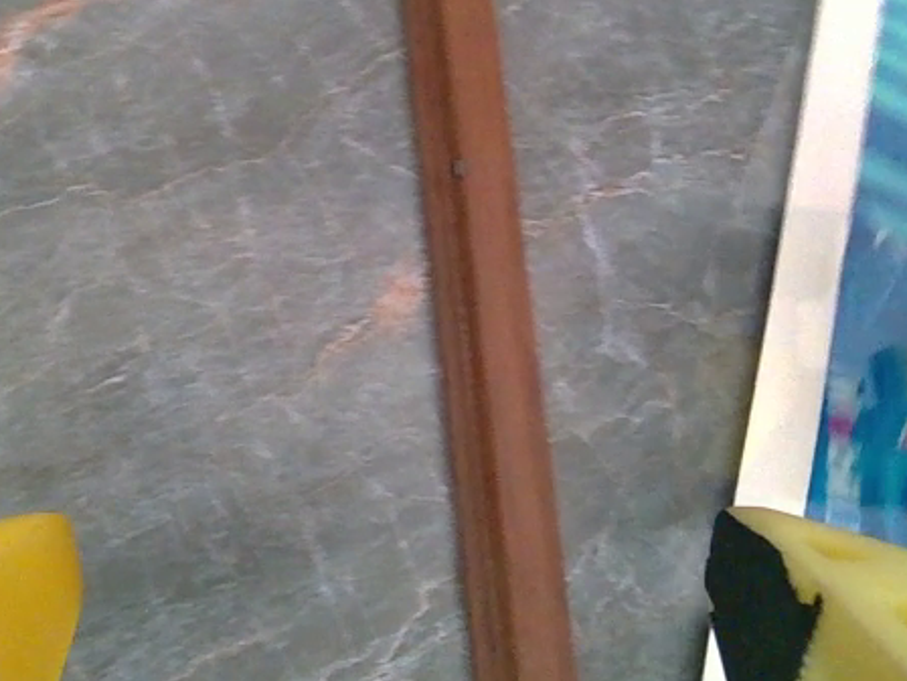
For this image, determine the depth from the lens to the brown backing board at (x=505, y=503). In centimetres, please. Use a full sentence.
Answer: The distance between the lens and the brown backing board is 19.1 cm.
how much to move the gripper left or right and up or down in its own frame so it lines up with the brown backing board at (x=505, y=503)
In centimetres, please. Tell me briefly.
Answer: Move the gripper 2.7 cm right and 6.4 cm down.
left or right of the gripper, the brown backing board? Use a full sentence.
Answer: The lateral correction needed for the brown backing board is to the right.
